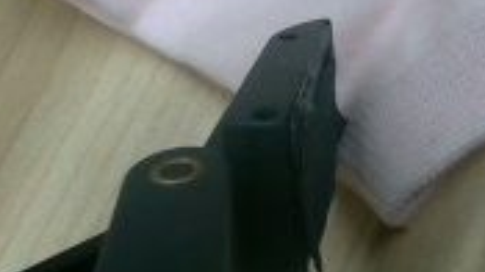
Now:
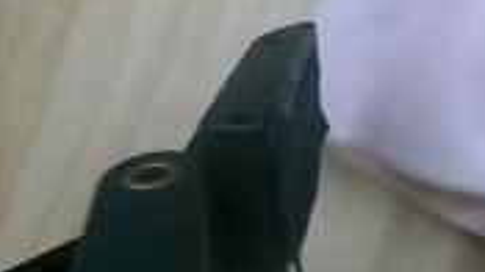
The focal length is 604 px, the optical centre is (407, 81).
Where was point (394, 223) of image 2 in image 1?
hidden
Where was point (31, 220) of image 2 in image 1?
out of view
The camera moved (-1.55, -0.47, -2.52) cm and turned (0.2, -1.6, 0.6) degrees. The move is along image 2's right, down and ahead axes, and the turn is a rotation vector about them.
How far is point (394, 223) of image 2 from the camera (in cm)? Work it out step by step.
Match in image 1: hidden, so can't triangulate
Depth by eye: about 13.0 cm
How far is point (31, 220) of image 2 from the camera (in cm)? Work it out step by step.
Match in image 1: out of view, so can't triangulate
Depth by eye: about 13.7 cm
